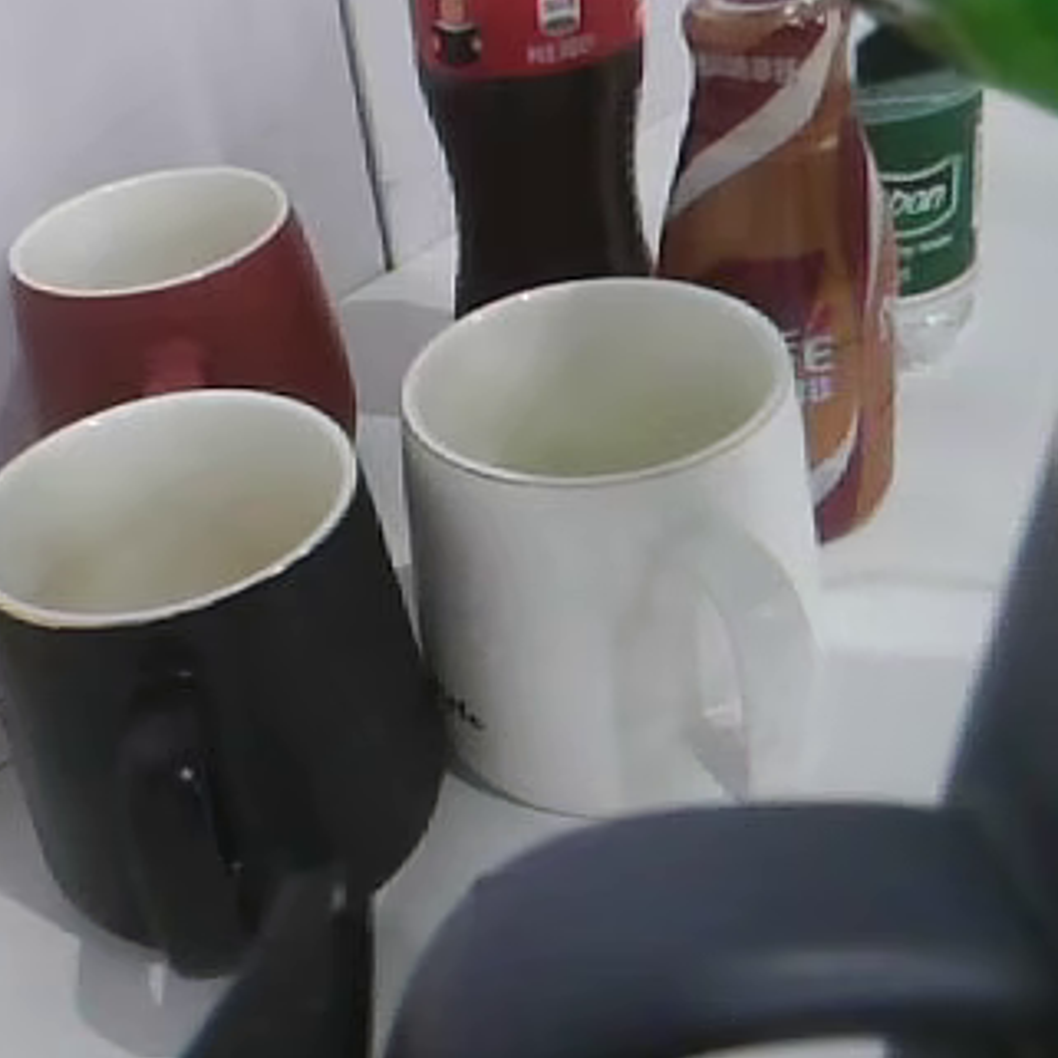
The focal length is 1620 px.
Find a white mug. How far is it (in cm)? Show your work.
Pixel: (604, 568)
Edges: (412, 564), (812, 529)
Apparent size = sqrt((812 - 412)^2 + (564 - 529)^2) = 402 px
Actual size ≈ 8.4 cm
Distance = focal length * actual size / apparent size = 1620 * 8.4 / 402 = 33.9 cm
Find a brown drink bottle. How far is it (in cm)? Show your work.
Pixel: (786, 209)
Edges: (667, 202), (884, 202)
Apparent size = 884 - 667 = 217 px
Actual size ≈ 5.2 cm
Distance = focal length * actual size / apparent size = 1620 * 5.2 / 217 = 38.8 cm
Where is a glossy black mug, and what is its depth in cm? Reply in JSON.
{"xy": [199, 670], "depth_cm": 30.0}
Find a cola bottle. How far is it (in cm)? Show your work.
Pixel: (512, 54)
Edges: (421, 72), (641, 63)
Apparent size = sqrt((641 - 421)^2 + (72 - 63)^2) = 220 px
Actual size ≈ 5.9 cm
Distance = focal length * actual size / apparent size = 1620 * 5.9 / 220 = 43.4 cm
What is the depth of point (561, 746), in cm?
34.7
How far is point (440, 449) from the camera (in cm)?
32.6
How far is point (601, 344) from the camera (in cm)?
36.4
